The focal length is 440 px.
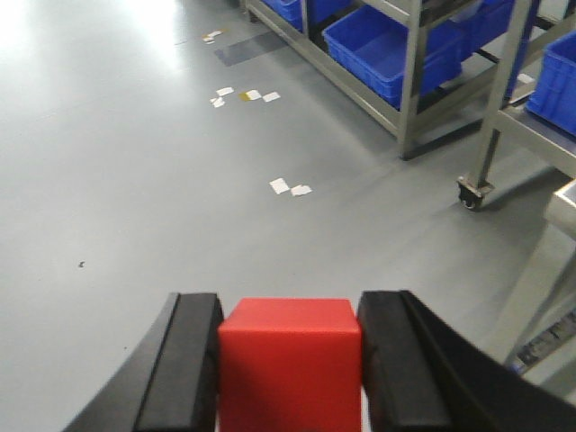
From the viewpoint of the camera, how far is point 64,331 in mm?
1231

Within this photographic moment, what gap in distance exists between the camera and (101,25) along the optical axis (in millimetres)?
2377

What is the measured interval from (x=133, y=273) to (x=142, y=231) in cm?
15.5

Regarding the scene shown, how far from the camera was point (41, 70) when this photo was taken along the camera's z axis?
210.9 centimetres

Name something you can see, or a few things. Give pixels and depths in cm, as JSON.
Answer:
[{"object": "red cube", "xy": [288, 364], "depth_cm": 10.4}]

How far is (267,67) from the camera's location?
195.8cm

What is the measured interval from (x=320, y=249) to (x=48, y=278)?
32.37 inches

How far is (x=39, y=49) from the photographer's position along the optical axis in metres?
2.240

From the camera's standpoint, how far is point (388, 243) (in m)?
1.304

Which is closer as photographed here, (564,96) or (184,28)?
(564,96)

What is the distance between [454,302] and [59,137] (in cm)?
156.4

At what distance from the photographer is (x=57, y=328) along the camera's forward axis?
1.238 m

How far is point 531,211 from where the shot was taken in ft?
4.340

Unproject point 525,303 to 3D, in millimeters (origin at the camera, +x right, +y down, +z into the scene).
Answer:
(286, 123, 534)

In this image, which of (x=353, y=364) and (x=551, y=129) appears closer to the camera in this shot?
(x=353, y=364)

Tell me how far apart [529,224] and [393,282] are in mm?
444

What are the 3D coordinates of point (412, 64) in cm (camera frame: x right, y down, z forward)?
(35.6, -38.5, 125.6)

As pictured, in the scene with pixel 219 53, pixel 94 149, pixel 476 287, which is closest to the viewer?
pixel 476 287
